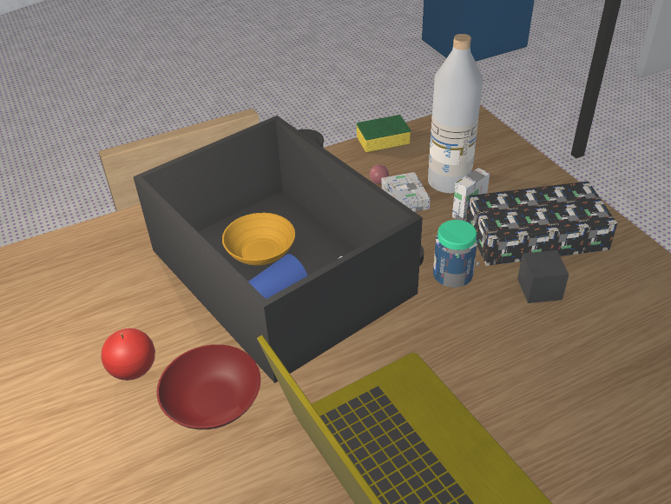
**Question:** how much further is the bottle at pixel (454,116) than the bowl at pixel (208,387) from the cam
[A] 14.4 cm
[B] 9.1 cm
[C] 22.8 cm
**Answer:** [C]

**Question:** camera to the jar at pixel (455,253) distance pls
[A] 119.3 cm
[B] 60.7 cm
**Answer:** [A]

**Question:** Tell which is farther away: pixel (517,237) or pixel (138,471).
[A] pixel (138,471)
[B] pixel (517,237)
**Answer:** [B]

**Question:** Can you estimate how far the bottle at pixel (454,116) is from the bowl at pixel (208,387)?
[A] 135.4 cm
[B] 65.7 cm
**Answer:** [B]

